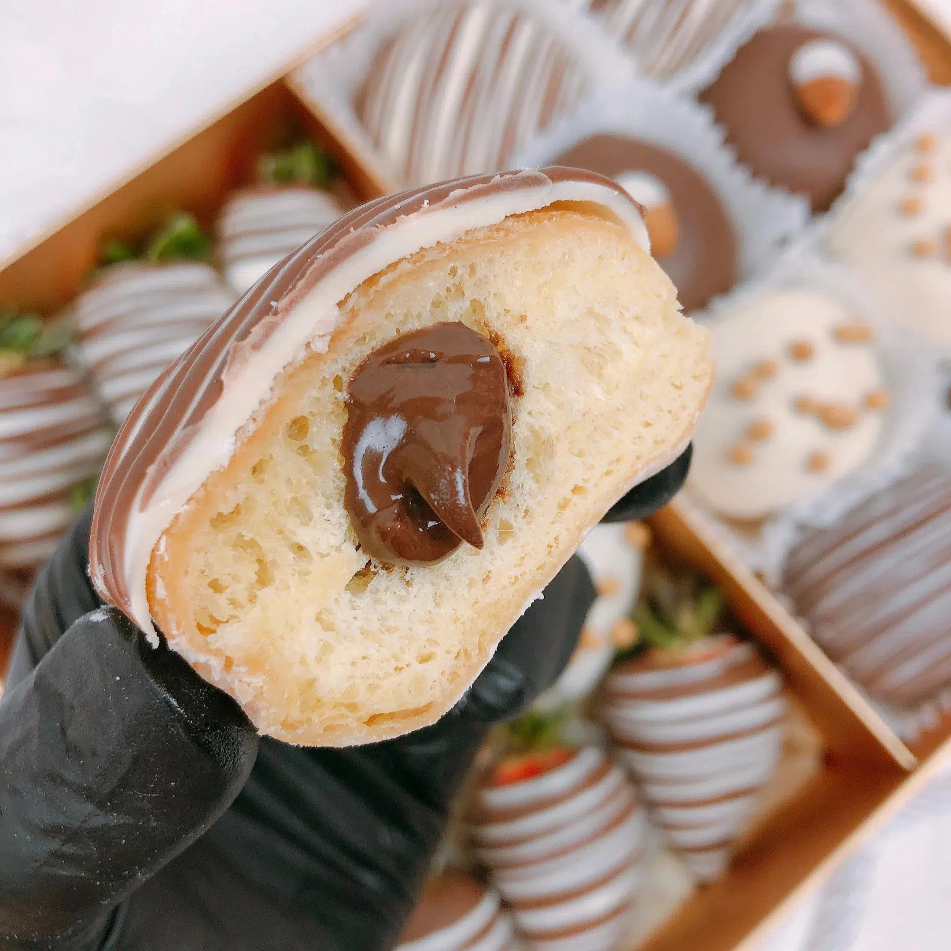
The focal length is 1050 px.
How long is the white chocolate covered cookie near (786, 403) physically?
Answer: 4.7 cm
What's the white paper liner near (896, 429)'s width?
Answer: 6.3 cm
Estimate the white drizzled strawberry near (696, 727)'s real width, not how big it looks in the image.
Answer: 3.2 cm
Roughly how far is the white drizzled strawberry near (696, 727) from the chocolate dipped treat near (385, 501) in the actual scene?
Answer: 10.6 cm
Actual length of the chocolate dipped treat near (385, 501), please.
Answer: 7.0 cm
